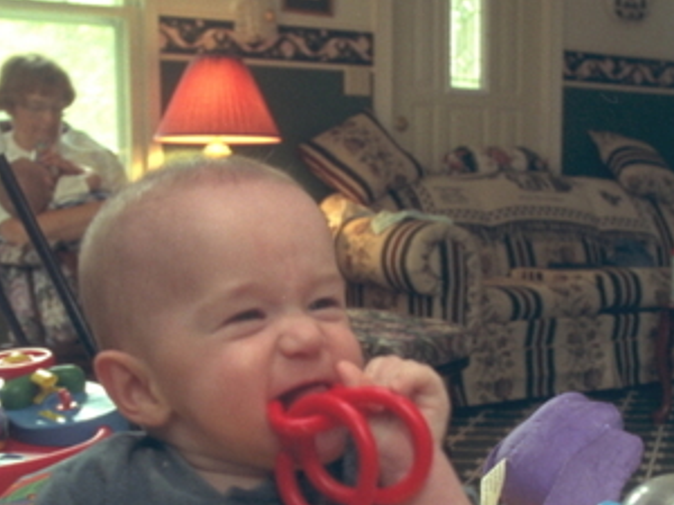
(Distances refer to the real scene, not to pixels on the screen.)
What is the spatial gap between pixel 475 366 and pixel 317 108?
5.18 ft

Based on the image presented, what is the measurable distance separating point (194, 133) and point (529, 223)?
163 cm

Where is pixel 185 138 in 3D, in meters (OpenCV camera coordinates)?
(-0.58, -0.43, 4.29)

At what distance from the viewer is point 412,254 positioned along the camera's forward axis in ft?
13.2

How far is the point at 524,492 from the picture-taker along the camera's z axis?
0.92 m

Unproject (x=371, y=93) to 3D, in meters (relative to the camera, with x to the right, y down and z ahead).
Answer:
(0.16, -0.74, 5.36)

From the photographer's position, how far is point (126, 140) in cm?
475

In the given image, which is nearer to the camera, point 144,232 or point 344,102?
point 144,232

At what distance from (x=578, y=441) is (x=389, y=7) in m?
4.69

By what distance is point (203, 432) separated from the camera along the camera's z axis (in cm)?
76

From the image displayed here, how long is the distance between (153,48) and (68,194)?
4.69 ft

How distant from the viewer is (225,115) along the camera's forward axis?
4272mm

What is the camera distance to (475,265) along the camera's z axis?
4.14m

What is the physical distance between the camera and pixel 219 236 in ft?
2.42

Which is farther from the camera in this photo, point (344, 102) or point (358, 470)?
point (344, 102)

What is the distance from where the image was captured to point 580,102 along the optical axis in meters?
6.06

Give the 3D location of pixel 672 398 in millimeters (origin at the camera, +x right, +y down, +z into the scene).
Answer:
(1317, 578, 4382)

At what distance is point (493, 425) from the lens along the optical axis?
401cm

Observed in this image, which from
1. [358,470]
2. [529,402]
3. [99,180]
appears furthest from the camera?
[529,402]

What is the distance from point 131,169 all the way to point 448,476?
413cm

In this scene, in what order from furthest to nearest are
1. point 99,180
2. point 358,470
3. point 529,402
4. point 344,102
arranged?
point 344,102, point 529,402, point 99,180, point 358,470

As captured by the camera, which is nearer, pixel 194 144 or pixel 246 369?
pixel 246 369

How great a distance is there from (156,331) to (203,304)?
4 cm
